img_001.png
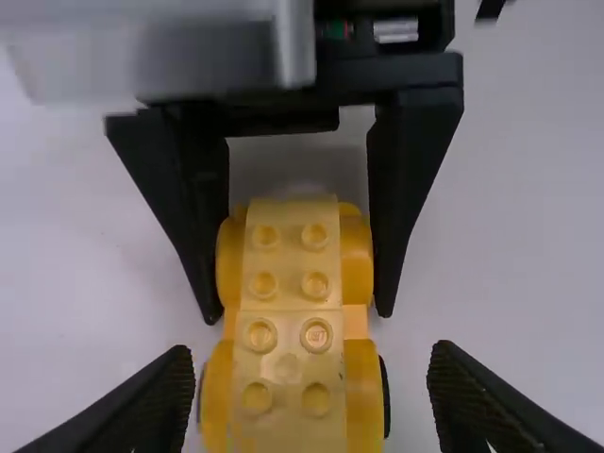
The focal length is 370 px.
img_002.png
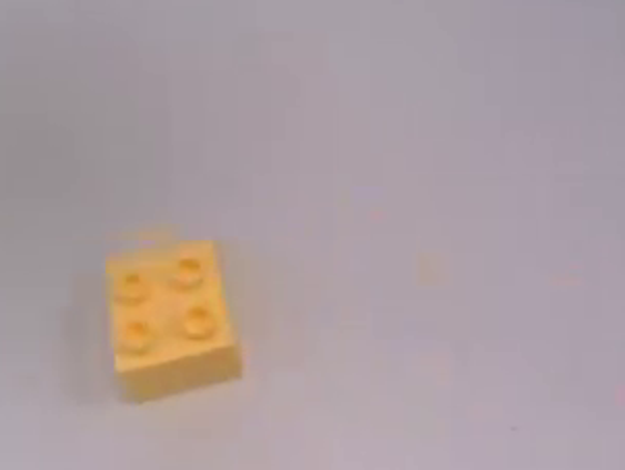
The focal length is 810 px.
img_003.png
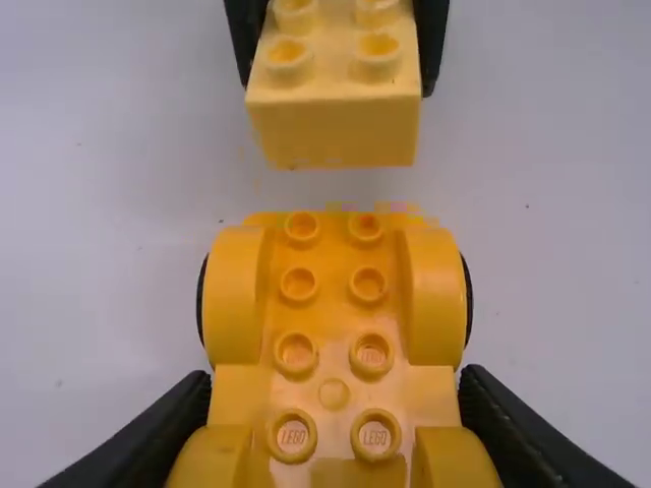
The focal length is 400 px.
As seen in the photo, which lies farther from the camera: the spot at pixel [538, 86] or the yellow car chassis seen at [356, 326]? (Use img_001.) Comparing the yellow car chassis seen at [356, 326] and the spot at pixel [538, 86], the more distant object is the spot at pixel [538, 86].
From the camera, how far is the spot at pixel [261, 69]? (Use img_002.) From where the picture was taken, the spot at pixel [261, 69] is about 0.30 m away.
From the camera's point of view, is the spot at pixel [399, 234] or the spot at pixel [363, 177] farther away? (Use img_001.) Of the two, the spot at pixel [363, 177] and the spot at pixel [399, 234], the farther is the spot at pixel [363, 177].
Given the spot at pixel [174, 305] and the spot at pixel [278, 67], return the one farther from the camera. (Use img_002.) Of the spot at pixel [174, 305] and the spot at pixel [278, 67], the one farther from the camera is the spot at pixel [278, 67].
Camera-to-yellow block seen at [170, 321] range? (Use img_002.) The yellow block seen at [170, 321] is at a depth of 0.21 m.
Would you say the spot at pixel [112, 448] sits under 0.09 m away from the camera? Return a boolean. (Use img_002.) false
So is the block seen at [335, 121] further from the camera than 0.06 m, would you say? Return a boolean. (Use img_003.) true
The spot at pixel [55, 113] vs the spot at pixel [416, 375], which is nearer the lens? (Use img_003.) The nearer to the camera, of the spot at pixel [55, 113] and the spot at pixel [416, 375], is the spot at pixel [416, 375].
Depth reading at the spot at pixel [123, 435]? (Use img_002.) The range from the camera to the spot at pixel [123, 435] is 0.22 m.
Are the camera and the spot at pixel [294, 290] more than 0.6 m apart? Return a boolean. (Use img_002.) false
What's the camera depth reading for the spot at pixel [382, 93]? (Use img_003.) Seen from the camera, the spot at pixel [382, 93] lies at a depth of 0.07 m.
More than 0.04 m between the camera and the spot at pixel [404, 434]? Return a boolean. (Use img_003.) true
